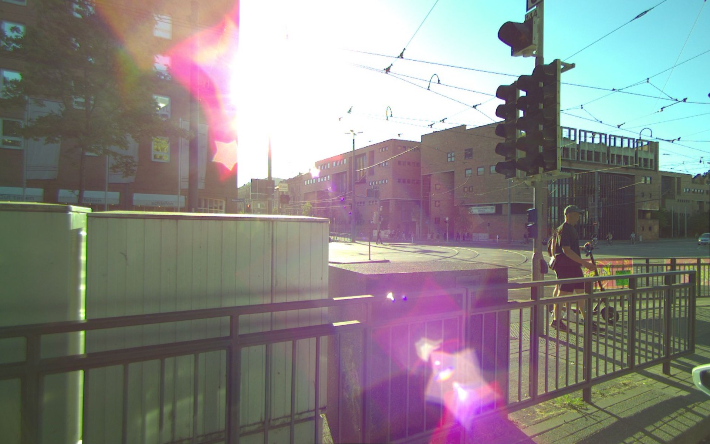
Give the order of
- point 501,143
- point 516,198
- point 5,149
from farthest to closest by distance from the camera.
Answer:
point 516,198 > point 5,149 > point 501,143

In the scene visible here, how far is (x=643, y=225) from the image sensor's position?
75.5m

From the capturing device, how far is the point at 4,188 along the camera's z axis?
2111cm

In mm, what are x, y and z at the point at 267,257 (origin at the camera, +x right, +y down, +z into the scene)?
(-4991, 1739, 20088)

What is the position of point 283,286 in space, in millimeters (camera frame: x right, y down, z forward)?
(-1982, 1591, 9710)

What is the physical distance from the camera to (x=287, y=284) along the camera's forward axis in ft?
32.6

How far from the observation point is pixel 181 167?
2166 centimetres

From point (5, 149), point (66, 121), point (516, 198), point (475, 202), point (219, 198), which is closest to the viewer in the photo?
point (66, 121)

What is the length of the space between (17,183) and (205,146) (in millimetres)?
10823

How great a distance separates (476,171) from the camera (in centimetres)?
6707

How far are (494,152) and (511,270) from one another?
946 cm

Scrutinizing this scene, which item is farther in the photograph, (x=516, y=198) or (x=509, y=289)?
(x=516, y=198)

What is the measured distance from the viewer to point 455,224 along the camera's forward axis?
62648 millimetres

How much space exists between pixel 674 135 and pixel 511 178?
1550cm

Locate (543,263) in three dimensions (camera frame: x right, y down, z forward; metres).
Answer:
(2.63, 0.54, 5.15)

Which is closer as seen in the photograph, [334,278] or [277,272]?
[334,278]

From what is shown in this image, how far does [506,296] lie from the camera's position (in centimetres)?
857

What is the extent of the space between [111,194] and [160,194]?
9.19ft

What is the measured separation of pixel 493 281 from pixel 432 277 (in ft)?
5.88

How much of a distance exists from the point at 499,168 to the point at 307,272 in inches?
336

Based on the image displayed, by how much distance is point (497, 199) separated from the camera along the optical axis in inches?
2506

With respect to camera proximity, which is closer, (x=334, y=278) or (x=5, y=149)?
(x=334, y=278)

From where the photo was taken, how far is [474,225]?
221 ft
